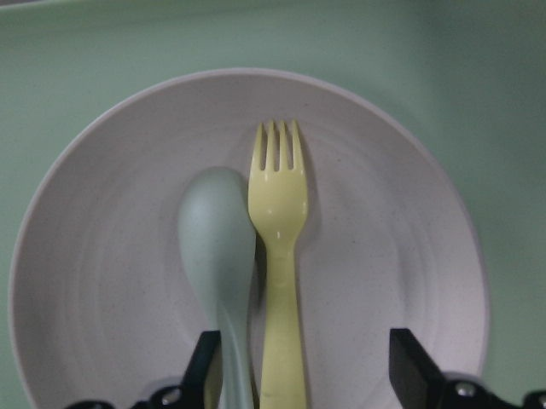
### Give the depth of the fork at [280, 256] relative to the camera.
about 18 cm

### What's the distance to the surface at [310, 290] from the camera position?
about 19 cm

### The grey-green spoon at [217, 247]: less than 32 cm from camera? Return a boolean.
true

